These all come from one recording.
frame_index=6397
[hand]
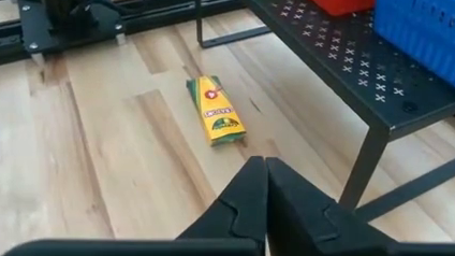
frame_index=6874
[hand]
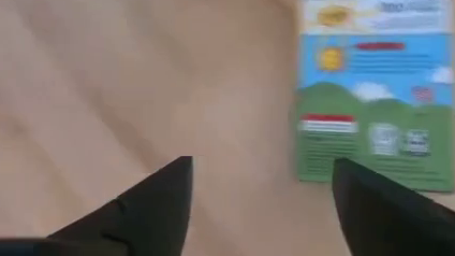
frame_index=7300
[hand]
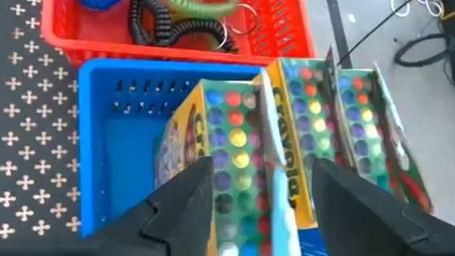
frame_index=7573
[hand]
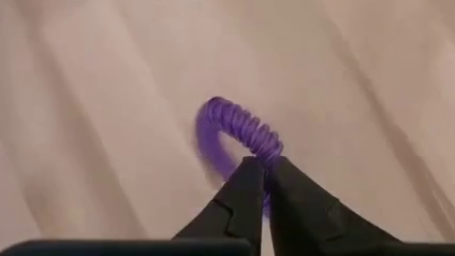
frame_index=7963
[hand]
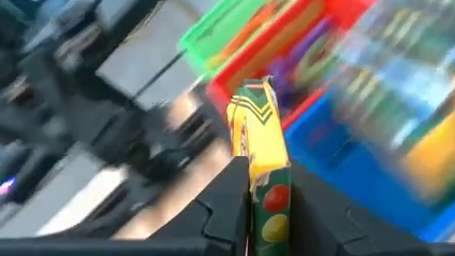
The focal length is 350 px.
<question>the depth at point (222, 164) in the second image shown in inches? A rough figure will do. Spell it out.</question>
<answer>eight inches</answer>
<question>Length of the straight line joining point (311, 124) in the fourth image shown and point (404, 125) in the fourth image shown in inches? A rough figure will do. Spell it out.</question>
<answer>two inches</answer>
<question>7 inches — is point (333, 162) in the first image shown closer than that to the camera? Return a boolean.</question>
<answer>false</answer>
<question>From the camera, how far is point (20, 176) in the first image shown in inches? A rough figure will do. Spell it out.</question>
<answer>thirteen inches</answer>
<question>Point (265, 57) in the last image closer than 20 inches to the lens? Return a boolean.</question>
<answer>true</answer>
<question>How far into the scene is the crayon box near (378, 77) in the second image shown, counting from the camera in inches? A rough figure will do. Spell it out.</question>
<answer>seven inches</answer>
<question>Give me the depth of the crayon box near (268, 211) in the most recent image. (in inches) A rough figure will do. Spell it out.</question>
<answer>three inches</answer>
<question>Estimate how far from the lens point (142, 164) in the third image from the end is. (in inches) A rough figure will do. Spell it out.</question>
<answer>eight inches</answer>
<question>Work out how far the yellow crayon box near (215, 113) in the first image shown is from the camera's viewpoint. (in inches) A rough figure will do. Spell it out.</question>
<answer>fifteen inches</answer>
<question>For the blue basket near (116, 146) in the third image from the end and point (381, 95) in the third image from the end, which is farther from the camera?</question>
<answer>the blue basket near (116, 146) in the third image from the end</answer>
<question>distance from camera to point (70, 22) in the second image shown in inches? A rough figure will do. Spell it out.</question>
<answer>ten inches</answer>
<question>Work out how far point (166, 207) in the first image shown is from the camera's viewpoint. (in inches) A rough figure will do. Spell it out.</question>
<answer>twelve inches</answer>
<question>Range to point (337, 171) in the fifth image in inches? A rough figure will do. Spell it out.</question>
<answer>ten inches</answer>
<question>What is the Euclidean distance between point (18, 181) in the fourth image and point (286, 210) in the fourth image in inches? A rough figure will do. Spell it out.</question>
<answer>seven inches</answer>
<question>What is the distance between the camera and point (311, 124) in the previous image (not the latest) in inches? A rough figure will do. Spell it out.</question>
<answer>seven inches</answer>
